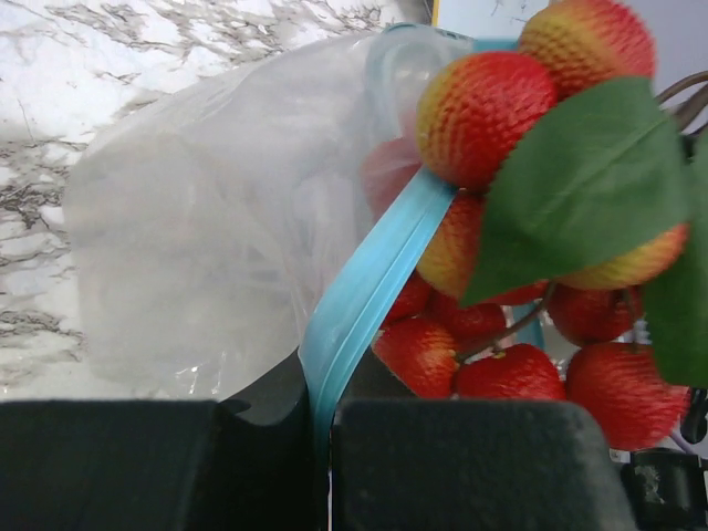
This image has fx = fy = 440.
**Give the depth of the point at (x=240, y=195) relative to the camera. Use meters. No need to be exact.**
I'd estimate 0.32 m.

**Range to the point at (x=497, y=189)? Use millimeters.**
Somewhere near 115 mm.

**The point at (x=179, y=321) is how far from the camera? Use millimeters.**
Its depth is about 316 mm.

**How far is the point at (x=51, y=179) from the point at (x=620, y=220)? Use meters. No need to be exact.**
roughly 0.34 m

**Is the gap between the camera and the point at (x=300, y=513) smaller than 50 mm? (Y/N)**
N.

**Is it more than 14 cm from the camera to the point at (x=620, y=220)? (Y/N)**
N.

